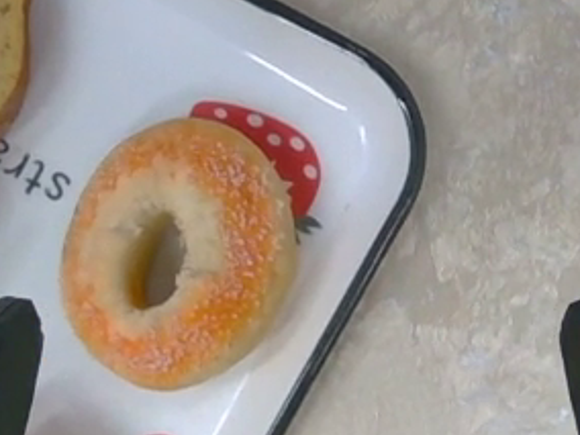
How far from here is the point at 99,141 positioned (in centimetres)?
35.2

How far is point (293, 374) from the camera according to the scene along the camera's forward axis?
1.106 ft

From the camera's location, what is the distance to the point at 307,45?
345mm

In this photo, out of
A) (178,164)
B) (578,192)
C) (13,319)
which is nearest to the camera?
(13,319)

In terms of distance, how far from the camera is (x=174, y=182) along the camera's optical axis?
0.311 metres

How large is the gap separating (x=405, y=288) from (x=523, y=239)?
49mm

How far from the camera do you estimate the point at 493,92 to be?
0.340 m

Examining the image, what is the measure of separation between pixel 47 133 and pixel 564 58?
205mm

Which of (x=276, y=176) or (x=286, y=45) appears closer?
(x=276, y=176)

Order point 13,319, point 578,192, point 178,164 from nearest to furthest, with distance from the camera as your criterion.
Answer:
point 13,319 < point 178,164 < point 578,192

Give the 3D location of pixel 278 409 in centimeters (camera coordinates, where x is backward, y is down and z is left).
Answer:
(-33.7, 7.3, 0.4)

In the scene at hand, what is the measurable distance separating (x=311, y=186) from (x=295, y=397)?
0.080 meters

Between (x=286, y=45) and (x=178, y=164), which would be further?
(x=286, y=45)

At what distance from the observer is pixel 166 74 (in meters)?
0.351

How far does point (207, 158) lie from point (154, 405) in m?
0.101

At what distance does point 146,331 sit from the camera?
0.308m

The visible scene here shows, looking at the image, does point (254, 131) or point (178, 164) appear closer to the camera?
point (178, 164)

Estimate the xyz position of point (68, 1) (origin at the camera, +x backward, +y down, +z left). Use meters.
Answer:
(-0.356, -0.087, 0.089)

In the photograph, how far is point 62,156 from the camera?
0.353 metres

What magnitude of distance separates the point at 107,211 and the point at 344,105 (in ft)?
0.325

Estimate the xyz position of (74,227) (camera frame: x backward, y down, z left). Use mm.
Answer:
(-320, 4, 78)

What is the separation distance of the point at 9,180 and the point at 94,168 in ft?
0.117

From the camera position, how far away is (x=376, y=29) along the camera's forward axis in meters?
0.347
